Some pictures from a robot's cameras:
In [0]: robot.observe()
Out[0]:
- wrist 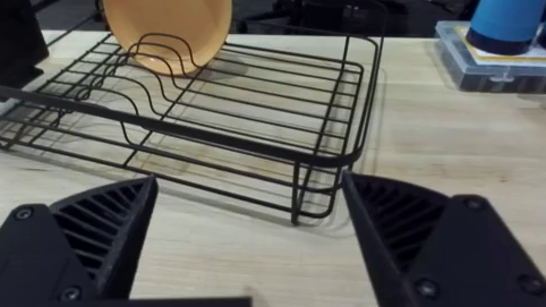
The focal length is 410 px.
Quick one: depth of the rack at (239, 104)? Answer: Approximately 19.5 in
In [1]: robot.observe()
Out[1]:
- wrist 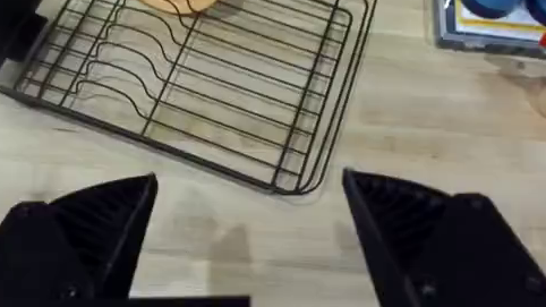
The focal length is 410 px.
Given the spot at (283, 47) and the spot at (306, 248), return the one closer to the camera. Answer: The spot at (306, 248)
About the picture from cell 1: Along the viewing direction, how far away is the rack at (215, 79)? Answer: Approximately 20.9 in
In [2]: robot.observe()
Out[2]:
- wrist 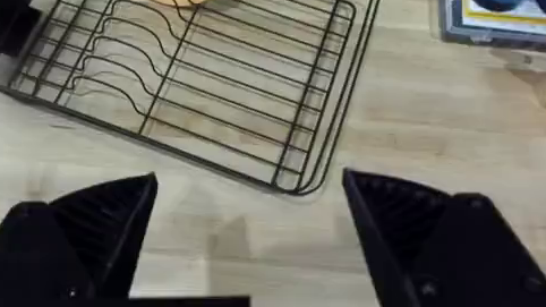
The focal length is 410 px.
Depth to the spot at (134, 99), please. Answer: Approximately 19.7 in
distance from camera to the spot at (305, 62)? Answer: Approximately 21.0 in
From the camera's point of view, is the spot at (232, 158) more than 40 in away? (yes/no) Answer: No
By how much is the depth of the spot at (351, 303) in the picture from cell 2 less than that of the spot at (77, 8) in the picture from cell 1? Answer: 3.1 in
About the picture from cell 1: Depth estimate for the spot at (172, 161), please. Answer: Approximately 19.5 in
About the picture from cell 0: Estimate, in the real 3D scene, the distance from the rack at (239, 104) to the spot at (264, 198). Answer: Approximately 6.0 in
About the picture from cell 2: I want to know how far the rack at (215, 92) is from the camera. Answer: Approximately 20.2 in
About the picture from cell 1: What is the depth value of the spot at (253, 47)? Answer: Approximately 21.7 in
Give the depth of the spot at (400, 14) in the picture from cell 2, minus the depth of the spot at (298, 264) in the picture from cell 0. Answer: 9.3 in
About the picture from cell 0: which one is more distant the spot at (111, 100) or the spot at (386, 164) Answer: The spot at (111, 100)
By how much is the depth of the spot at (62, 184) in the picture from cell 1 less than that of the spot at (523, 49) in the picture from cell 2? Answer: 3.7 in
